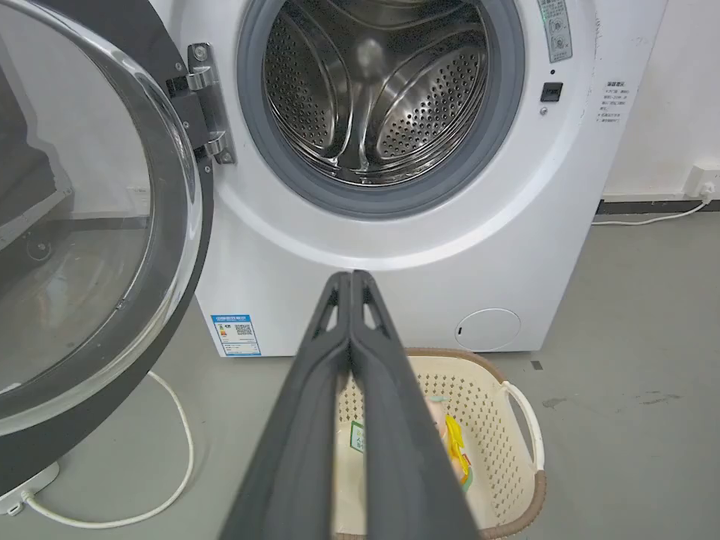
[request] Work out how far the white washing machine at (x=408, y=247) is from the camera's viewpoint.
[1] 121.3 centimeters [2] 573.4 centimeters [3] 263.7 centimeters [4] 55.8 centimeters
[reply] [4]
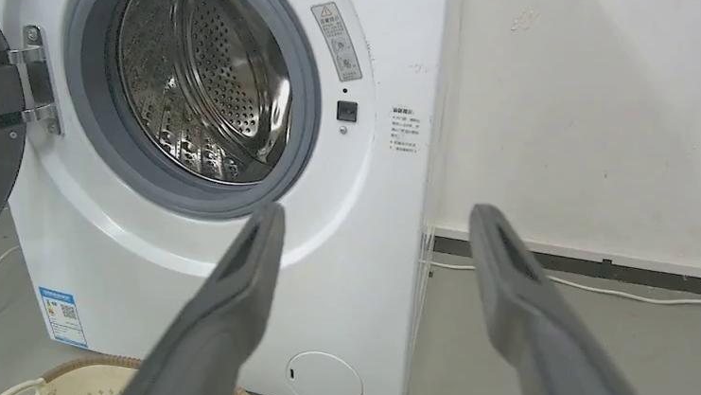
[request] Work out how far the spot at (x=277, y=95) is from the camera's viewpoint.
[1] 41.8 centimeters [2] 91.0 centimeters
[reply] [2]
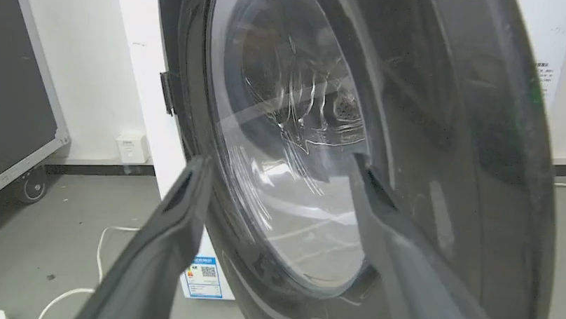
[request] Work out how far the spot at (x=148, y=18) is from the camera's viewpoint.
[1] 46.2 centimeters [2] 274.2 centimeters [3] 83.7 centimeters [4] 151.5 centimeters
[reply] [1]
